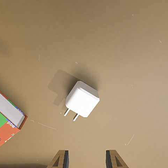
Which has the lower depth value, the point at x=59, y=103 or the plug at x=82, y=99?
the plug at x=82, y=99
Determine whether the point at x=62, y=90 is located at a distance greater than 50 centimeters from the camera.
nope
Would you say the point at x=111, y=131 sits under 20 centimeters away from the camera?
nope
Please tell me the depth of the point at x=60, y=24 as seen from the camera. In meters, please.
0.195 meters
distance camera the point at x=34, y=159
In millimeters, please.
256 millimeters
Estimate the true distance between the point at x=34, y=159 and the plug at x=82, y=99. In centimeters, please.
12.8 centimeters
